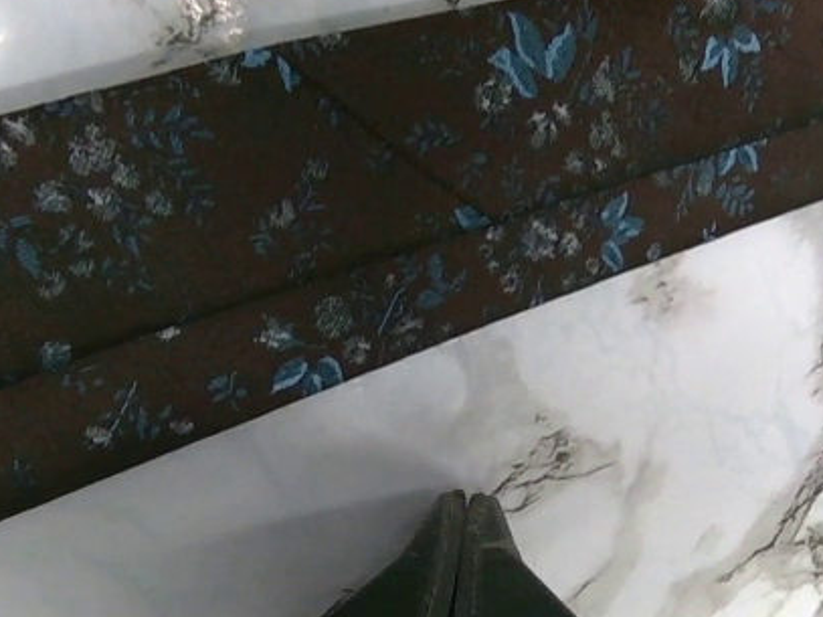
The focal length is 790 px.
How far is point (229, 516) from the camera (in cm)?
13.3
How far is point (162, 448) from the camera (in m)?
0.119
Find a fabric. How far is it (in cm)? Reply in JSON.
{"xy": [98, 280], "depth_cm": 10.3}
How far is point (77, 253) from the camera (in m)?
0.101
